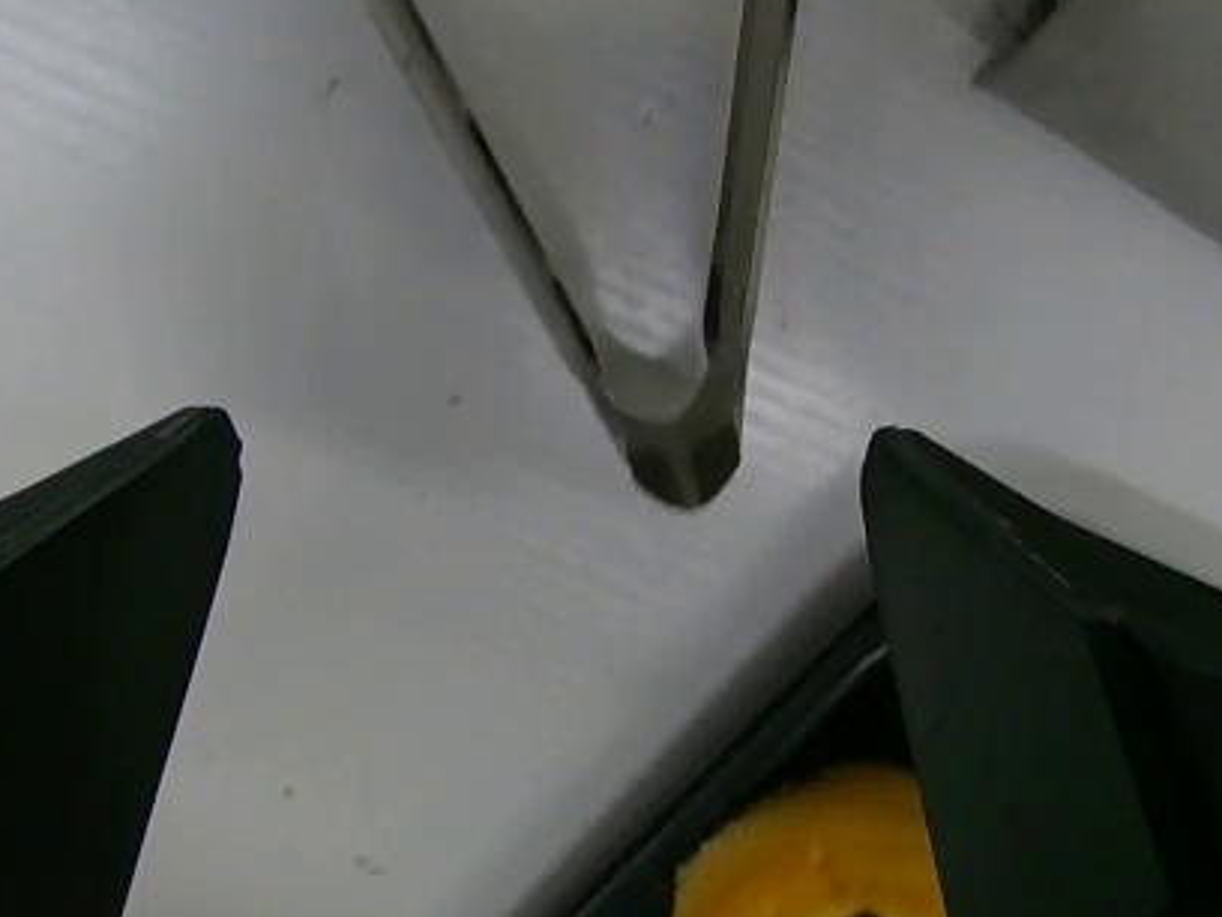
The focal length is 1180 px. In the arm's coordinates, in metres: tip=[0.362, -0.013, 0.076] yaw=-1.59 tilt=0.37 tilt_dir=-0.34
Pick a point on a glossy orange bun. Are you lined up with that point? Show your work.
Glossy orange bun: pixel (813, 915)
Going straight down, the gripper lands at: (516, 235)
Offset right in the image ≈ 0.054 m
Offset up in the image ≈ -0.140 m
Image right, in the arm's axes = (cos(yaw), sin(yaw)) = (cos(-1.59), sin(-1.59)) = (-0.019, -1.000)
Image up, in the arm's axes = (-sin(yaw), cos(yaw)) = (1.000, -0.019)
Move = offset right × image right + offset up × image up = 0.054 × (-0.019, -1.000) + (-0.140) × (1.000, -0.019) = (-0.141, -0.051) m
New position = tip + move = (0.362, -0.013) + (-0.141, -0.051) = (0.221, -0.064) m
Distance to move = √((-0.141)² + (-0.051)²) = 0.150 m
Lined up (within 0.02 m)? 0.150 ≥ 0.02, so no
